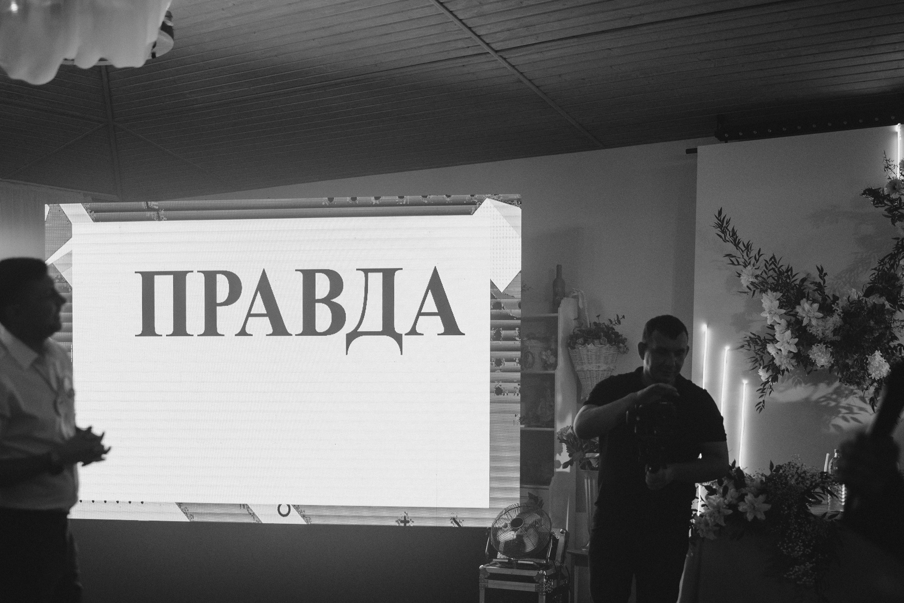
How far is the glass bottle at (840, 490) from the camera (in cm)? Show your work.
Edges: (833, 450), (838, 512)
True size ≈ 28.2 cm
Size in the image = √((838 - 833)² + (512 - 450)²) = 62 px
Focal length ≈ 1240 px
Depth = focal length · true size / size in the image = 1240 · 28.2 / 62 = 564.0 cm
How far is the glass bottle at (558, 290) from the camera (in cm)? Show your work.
Edges: (558, 263), (557, 311)
True size ≈ 29.7 cm
Size in the image = √((558 - 557)² + (311 - 263)²) = 48 px
Depth = focal length · true size / size in the image = 1240 · 29.7 / 48 = 767.2 cm
